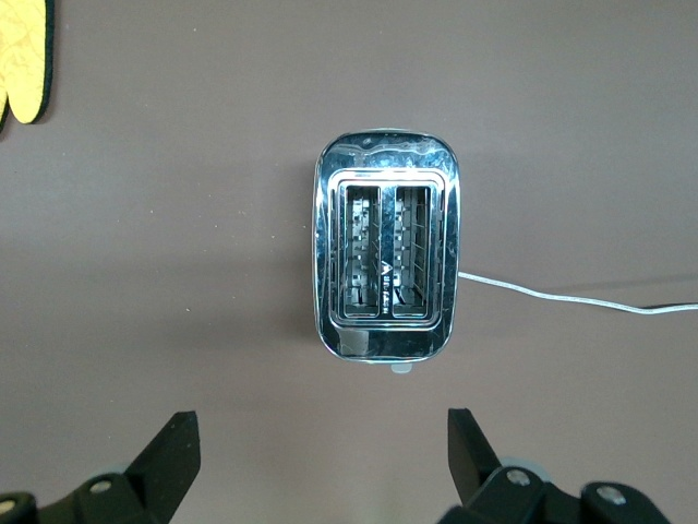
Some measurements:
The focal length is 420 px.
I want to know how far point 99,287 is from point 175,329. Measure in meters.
0.128 m
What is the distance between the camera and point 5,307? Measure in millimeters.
637 mm
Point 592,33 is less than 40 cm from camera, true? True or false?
false
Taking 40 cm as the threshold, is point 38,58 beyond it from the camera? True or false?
true
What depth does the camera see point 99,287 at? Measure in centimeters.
63.2 cm
